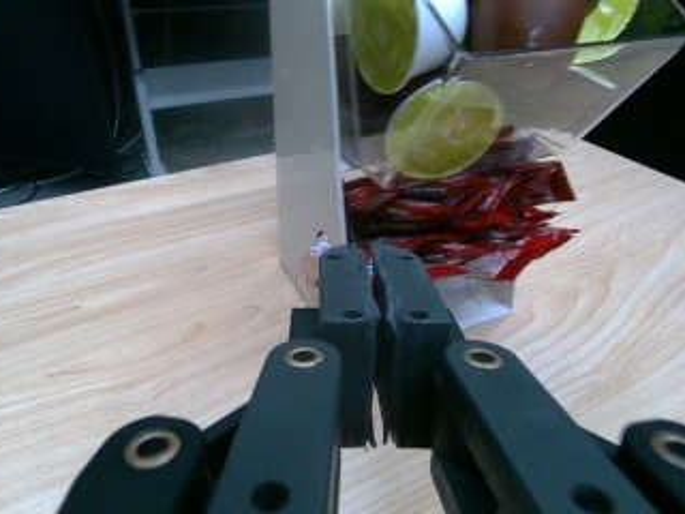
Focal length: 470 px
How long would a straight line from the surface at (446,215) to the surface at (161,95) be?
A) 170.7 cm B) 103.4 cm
A
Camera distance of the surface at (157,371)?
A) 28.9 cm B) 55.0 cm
A
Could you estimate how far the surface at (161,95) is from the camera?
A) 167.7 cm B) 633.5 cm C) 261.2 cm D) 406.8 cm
A
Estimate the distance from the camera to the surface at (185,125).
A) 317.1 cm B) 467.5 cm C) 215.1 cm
C
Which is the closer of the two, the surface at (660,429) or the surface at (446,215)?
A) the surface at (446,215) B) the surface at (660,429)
B
